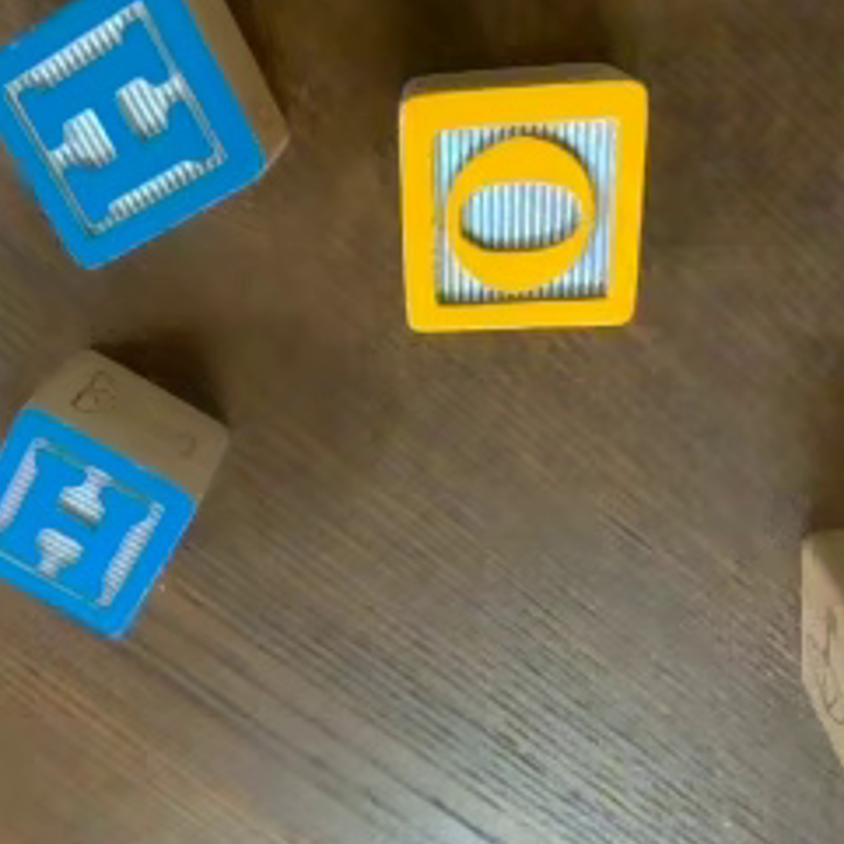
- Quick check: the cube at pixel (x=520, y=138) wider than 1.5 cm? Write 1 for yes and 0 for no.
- 1
